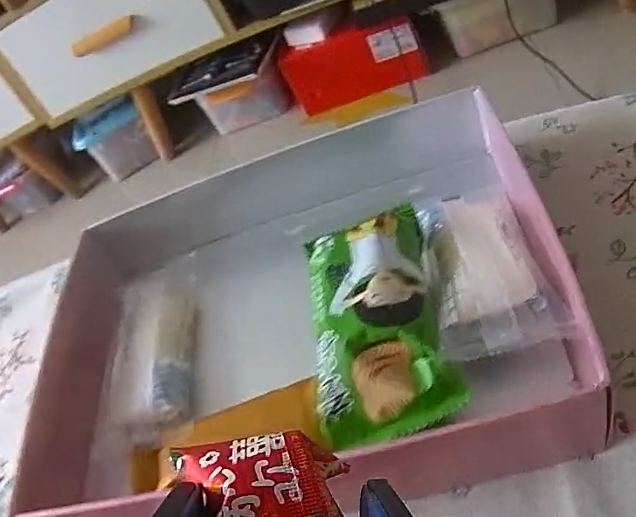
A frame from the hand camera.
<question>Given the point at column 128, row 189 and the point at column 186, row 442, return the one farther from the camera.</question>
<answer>the point at column 128, row 189</answer>
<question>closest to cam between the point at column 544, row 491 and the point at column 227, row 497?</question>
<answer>the point at column 227, row 497</answer>
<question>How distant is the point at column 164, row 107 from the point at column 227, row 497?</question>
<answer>112.7 cm</answer>
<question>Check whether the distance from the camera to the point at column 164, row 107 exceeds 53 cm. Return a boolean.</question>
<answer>true</answer>
